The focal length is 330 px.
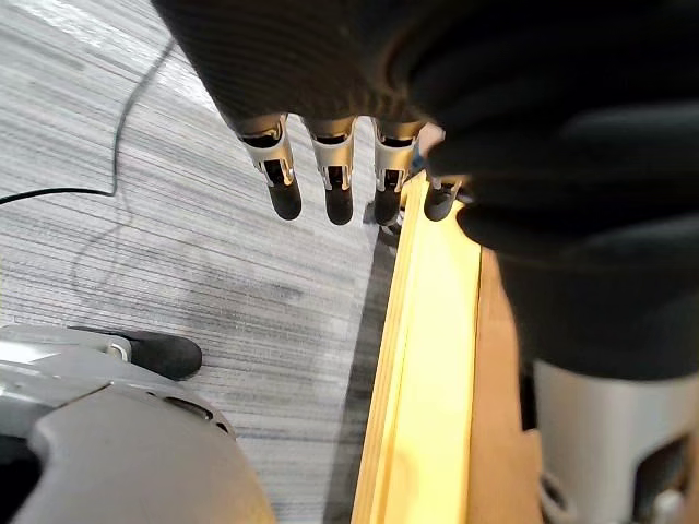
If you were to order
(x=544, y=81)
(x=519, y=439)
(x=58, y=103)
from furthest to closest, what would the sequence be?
1. (x=58, y=103)
2. (x=519, y=439)
3. (x=544, y=81)

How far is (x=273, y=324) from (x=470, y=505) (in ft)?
1.360

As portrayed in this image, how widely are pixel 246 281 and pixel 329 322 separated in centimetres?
17.6

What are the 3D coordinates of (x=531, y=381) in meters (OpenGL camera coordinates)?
(0.035, -0.022, -0.067)

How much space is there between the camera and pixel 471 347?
540 mm

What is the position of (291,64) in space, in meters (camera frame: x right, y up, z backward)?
(-0.015, 0.046, -0.074)

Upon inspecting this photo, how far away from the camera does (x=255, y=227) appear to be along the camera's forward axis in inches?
24.00

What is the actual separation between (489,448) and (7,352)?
0.531 meters

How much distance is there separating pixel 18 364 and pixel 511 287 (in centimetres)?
20.1

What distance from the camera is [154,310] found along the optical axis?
510 mm

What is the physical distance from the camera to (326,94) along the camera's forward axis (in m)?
0.085

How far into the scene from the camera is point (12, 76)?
0.464 meters

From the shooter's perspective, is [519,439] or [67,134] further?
[67,134]

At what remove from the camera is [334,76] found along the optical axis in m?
0.077

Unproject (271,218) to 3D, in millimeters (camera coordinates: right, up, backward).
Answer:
(-166, 102, -626)

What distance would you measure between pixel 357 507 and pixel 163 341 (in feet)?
1.215

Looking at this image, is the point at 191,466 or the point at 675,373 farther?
the point at 191,466

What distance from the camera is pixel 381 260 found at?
73.2cm

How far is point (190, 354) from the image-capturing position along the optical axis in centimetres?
51.6

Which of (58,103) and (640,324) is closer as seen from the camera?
(640,324)

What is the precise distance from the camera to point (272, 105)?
0.091 meters

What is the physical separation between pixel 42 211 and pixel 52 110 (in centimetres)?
15.6

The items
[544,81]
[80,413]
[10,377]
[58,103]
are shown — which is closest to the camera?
[544,81]
